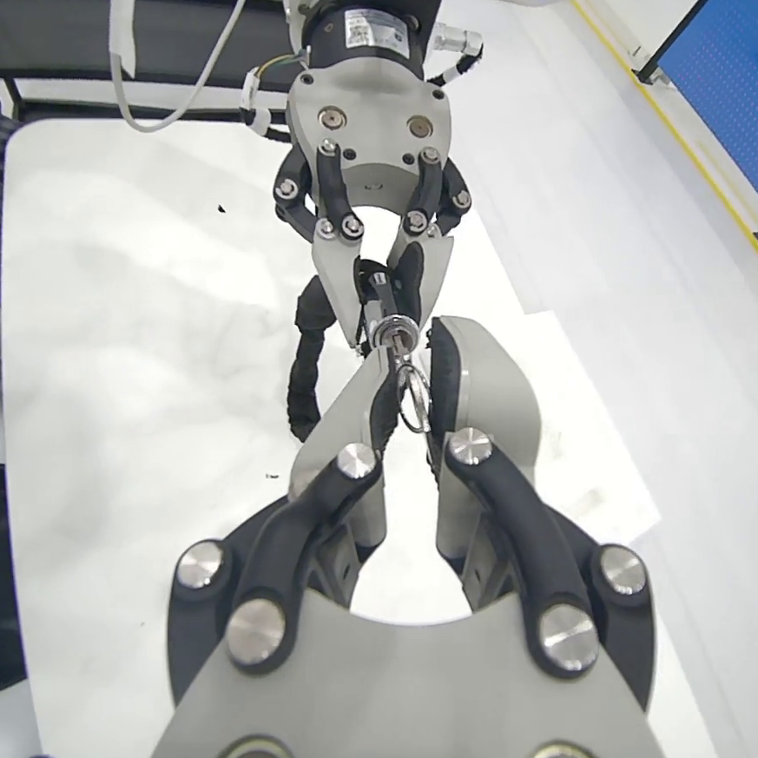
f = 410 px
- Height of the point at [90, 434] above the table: 0 mm.
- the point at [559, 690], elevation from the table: 390 mm.
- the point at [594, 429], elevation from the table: 33 mm.
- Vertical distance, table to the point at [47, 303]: 0 mm.
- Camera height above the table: 446 mm.
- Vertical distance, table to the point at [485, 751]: 389 mm.
